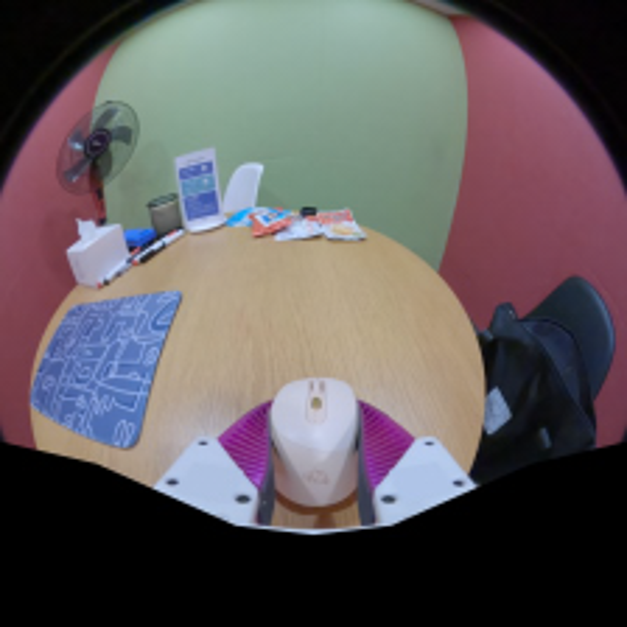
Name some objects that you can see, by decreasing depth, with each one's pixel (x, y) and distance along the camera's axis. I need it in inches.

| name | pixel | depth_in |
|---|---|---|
| white chair | [242, 191] | 34.7 |
| snack packet | [298, 228] | 19.9 |
| snack packet | [342, 230] | 19.8 |
| snack packet | [264, 222] | 19.3 |
| dark cylindrical pen holder | [166, 216] | 19.1 |
| marker pen | [169, 239] | 18.7 |
| white sign stand | [197, 172] | 17.5 |
| marker pen | [118, 270] | 14.9 |

